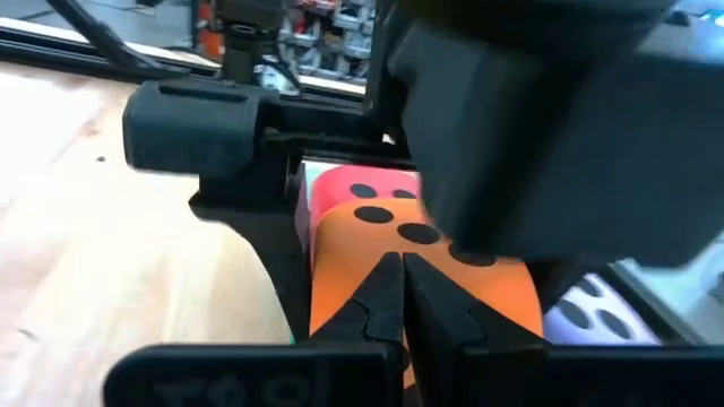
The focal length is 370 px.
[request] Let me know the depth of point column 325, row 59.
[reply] Approx. 1866 millimeters
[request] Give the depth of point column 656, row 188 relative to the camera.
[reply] Approx. 61 millimeters
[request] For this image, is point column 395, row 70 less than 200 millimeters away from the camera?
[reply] Yes
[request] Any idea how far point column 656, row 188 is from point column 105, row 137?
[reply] Approx. 413 millimeters
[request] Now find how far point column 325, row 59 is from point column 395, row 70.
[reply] Approx. 1915 millimeters
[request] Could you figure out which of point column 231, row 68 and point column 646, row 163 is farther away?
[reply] Point column 231, row 68
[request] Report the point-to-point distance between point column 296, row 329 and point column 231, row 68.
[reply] Approx. 431 millimeters
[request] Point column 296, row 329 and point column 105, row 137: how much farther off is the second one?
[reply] Approx. 203 millimeters
